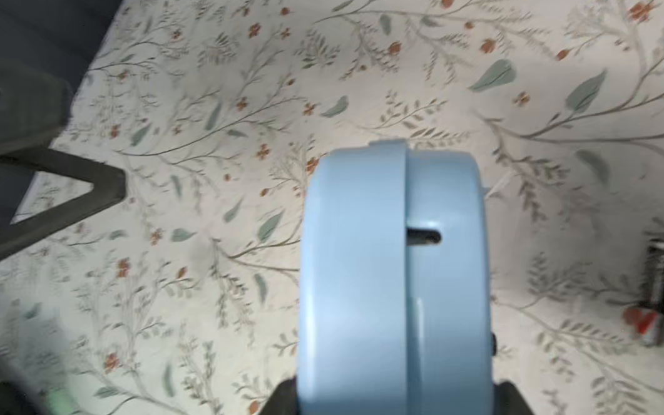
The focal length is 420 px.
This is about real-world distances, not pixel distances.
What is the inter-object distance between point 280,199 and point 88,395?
24.4cm

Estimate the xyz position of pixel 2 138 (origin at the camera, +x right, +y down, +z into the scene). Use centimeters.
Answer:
(-9.5, -2.0, 14.2)

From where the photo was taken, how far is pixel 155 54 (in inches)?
21.52

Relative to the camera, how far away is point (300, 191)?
0.354 meters

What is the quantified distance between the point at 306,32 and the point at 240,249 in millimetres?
197

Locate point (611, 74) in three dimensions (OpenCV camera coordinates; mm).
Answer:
(174, -77, 231)

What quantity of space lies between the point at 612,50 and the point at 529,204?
107 mm

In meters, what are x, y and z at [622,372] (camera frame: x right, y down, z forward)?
(0.148, 0.079, 0.201)

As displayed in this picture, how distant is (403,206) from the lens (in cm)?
8.4

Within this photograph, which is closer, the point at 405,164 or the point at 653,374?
the point at 405,164

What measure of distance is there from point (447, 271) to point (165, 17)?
1.919ft

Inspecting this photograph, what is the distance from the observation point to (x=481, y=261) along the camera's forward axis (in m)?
0.081

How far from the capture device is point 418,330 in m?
0.082

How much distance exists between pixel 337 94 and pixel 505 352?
0.227 m

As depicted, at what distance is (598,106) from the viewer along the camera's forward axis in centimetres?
23.2

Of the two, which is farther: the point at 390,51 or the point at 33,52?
the point at 33,52

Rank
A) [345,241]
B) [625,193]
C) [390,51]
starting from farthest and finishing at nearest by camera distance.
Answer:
[390,51] > [625,193] > [345,241]

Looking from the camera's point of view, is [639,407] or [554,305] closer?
[639,407]

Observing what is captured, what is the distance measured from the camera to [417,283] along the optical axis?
3.23 inches

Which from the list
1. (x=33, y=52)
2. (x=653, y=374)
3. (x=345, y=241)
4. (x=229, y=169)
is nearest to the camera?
(x=345, y=241)

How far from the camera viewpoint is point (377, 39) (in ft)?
1.142

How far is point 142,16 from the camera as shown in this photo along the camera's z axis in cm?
59.7

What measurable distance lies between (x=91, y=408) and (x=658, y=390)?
441 mm
